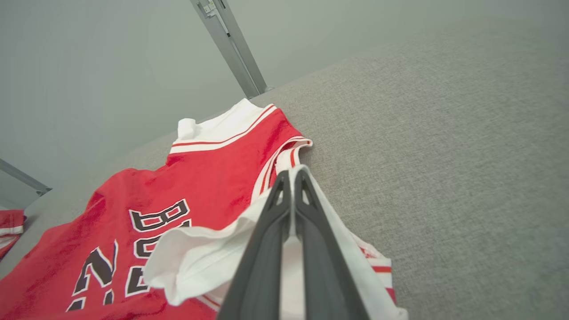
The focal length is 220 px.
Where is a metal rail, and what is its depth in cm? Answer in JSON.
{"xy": [229, 44], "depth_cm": 55.6}
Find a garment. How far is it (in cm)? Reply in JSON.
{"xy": [213, 178], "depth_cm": 24.5}
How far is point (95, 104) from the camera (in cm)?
61.9
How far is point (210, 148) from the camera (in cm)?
28.2
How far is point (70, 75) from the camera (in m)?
0.56
